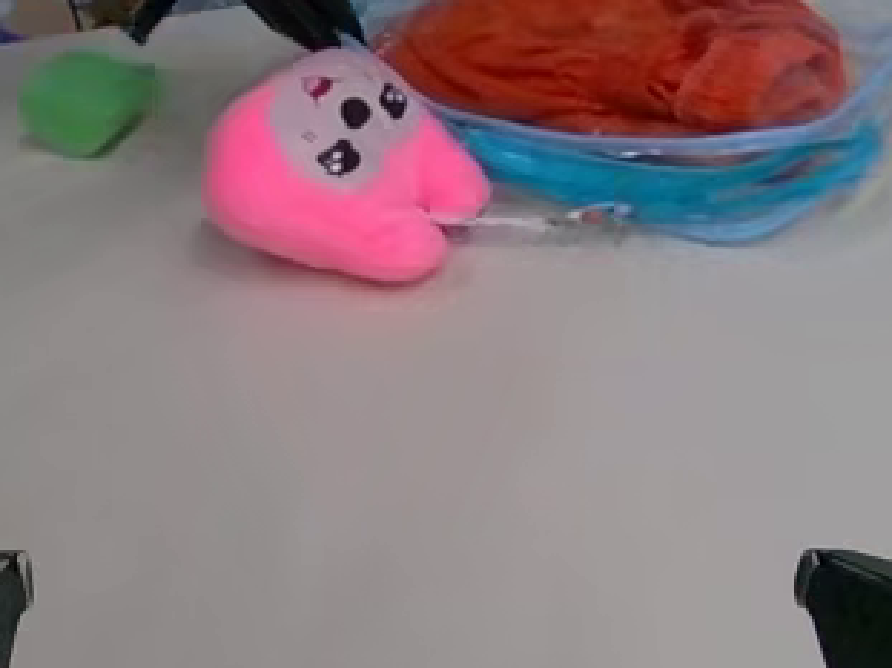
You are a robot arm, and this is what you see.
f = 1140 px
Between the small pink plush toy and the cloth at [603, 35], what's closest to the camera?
the small pink plush toy

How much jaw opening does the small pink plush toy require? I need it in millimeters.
~88 mm

